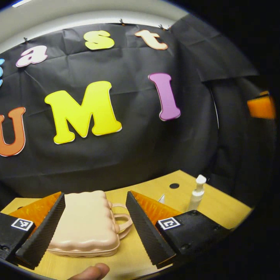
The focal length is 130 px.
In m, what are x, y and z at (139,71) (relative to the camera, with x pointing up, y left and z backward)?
(0.427, -0.033, -0.598)

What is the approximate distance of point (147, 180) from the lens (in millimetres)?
672

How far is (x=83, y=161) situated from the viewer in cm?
52.5

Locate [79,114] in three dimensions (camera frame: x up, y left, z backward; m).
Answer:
(0.136, 0.263, -0.500)

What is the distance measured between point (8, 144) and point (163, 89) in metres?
0.914

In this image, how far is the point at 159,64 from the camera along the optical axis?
0.644 metres

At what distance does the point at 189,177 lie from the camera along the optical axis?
0.636 meters

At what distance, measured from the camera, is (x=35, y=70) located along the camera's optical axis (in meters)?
0.400

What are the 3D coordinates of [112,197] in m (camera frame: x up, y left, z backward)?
(-0.314, 0.114, -0.528)

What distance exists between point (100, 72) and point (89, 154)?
0.473 metres

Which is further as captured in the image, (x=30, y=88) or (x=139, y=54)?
(x=139, y=54)

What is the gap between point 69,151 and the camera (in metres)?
0.499

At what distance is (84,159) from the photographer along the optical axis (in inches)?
20.66

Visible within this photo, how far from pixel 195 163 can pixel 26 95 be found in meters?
1.095

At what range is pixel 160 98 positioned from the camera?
2.061ft

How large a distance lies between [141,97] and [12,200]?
3.553ft

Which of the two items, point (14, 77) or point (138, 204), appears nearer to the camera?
point (138, 204)

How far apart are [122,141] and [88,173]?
0.237 meters

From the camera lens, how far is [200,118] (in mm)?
713

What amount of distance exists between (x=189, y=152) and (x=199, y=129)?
171 mm
